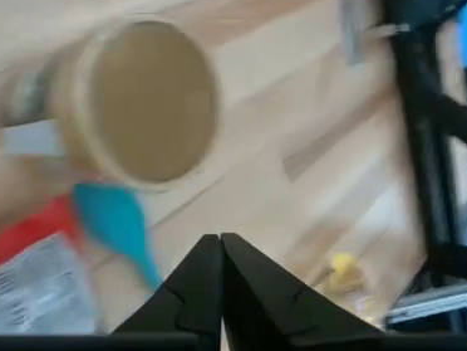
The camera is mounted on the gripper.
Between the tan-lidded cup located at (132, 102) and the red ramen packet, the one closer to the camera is the tan-lidded cup.
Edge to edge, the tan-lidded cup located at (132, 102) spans 6.0 cm.
